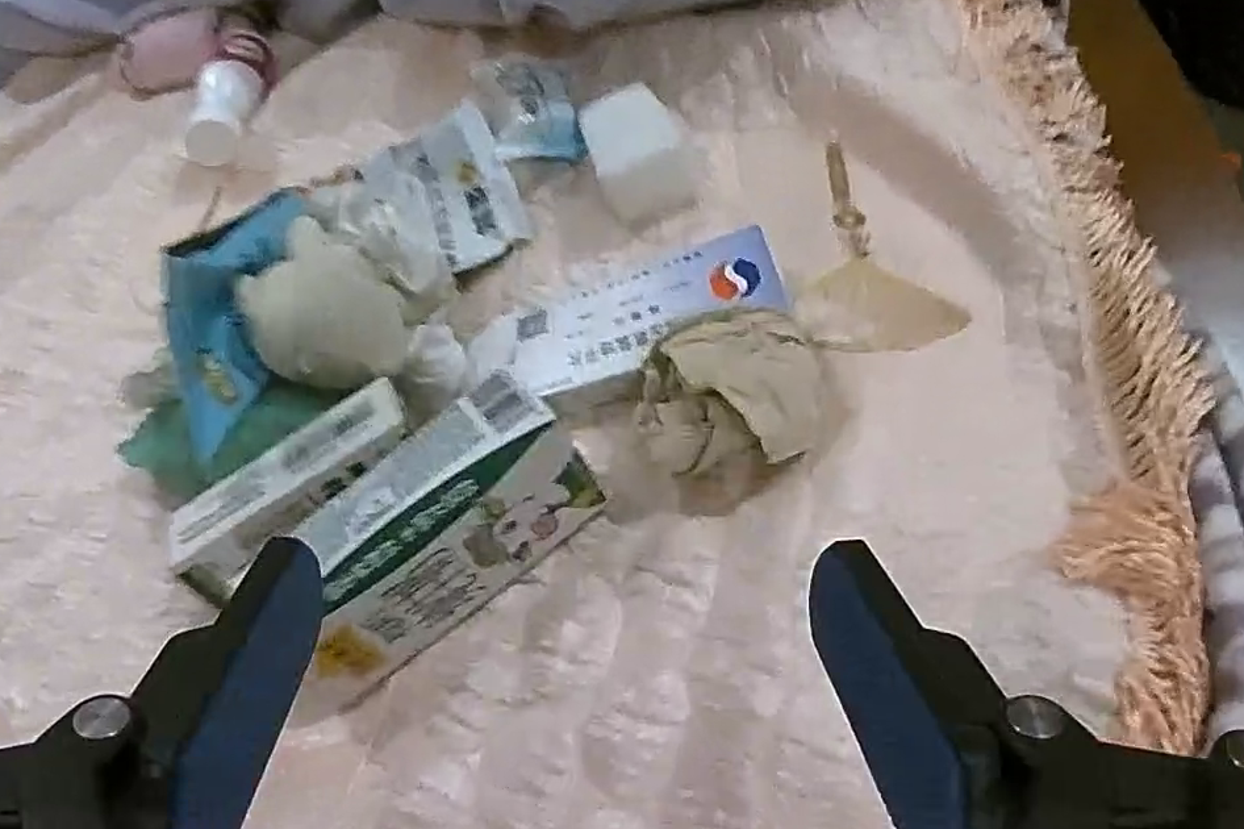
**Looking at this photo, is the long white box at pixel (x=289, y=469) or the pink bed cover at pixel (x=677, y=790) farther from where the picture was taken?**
The long white box is further away.

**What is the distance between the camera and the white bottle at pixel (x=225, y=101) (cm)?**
I'd say 47.7 centimeters.

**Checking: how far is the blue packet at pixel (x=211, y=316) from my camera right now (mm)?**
Close to 274 millimeters.

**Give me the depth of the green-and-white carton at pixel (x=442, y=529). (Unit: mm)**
Looks like 231 millimeters.

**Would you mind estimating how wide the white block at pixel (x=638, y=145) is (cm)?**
Best guess: 4.1 centimeters.

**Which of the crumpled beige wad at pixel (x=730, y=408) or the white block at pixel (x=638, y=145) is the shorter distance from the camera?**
The crumpled beige wad is nearer.

